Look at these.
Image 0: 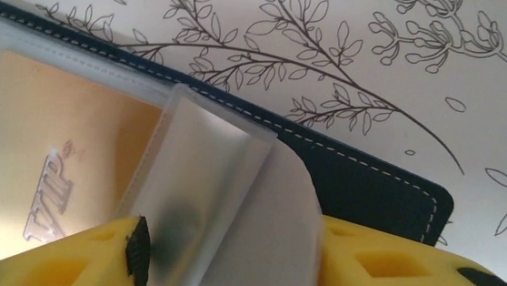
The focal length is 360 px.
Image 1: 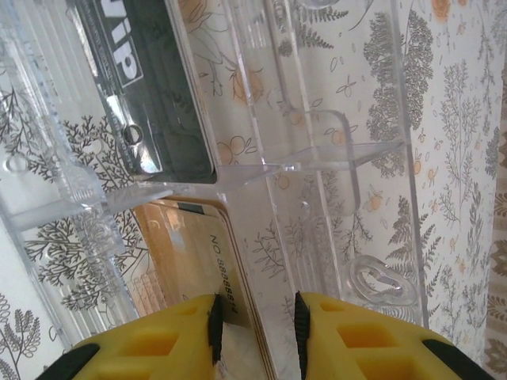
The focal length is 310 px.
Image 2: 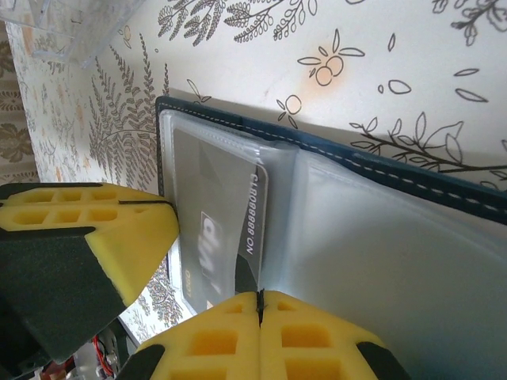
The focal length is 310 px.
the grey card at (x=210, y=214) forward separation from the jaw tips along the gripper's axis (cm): 3.5
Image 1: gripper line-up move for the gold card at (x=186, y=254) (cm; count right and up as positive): (-2.4, +1.0)
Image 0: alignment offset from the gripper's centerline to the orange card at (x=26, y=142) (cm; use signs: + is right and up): (-5.6, +1.7)
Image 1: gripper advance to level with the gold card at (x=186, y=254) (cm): 1.3
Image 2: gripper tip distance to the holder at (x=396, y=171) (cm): 5.5
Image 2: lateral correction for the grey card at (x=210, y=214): left
